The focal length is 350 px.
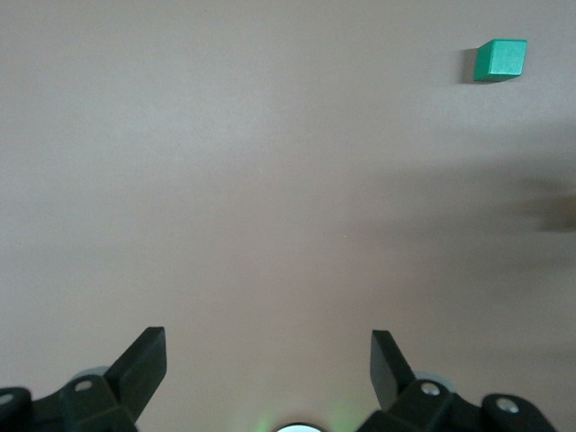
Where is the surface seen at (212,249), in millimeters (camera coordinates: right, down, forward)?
(-144, 55, 648)

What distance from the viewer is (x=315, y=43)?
563 millimetres

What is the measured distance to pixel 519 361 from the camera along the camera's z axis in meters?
0.66

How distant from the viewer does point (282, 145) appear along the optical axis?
0.60m

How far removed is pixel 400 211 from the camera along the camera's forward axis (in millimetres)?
613

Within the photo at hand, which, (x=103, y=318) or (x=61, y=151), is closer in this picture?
(x=61, y=151)

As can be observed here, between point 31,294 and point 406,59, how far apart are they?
0.82 meters

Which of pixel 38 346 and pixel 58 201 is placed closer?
pixel 58 201

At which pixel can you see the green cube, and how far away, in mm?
[499, 59], 510 mm

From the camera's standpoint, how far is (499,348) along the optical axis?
25.91 inches

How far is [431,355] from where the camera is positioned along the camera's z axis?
26.33 inches

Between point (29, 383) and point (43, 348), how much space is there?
0.311 ft

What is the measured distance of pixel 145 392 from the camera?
0.421 feet

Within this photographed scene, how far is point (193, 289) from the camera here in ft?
2.19

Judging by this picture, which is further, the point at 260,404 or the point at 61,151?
the point at 260,404

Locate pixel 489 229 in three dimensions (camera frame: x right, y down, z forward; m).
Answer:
(0.351, 0.016, 0.612)

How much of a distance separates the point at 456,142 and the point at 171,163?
1.619 ft

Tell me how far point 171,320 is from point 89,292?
170 millimetres
